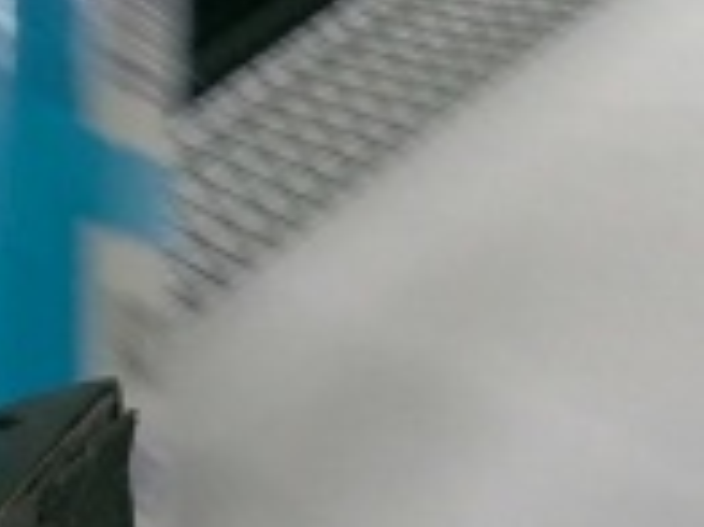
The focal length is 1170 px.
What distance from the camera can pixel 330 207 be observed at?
462 millimetres

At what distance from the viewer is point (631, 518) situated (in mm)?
278

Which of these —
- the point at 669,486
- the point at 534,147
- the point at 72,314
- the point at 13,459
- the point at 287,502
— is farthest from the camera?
the point at 534,147

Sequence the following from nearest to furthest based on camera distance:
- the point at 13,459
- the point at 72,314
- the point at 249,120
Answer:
the point at 13,459 < the point at 72,314 < the point at 249,120

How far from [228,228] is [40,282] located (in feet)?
0.973

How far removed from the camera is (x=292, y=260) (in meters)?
0.444

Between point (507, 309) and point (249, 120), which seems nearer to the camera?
point (507, 309)

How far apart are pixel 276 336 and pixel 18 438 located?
0.321m

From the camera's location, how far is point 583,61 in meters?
0.466

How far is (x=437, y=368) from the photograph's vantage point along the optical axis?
1.169ft

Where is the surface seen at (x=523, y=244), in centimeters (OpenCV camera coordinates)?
(5.8, -0.6, 38.9)

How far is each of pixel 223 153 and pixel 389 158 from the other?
3.73 inches

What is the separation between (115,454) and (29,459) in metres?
0.010

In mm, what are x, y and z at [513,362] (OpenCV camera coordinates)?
(48, 30, 344)

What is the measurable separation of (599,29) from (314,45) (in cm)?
15.8

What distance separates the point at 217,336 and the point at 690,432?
190 millimetres

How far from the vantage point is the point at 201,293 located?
45.3 cm

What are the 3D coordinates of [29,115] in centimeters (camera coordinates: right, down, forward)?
(-4.9, -2.2, 18.8)

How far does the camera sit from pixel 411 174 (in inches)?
17.96

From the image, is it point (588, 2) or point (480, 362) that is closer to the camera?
point (480, 362)

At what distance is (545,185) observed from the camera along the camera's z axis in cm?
41.1

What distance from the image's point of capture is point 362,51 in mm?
558

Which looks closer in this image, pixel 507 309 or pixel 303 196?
pixel 507 309
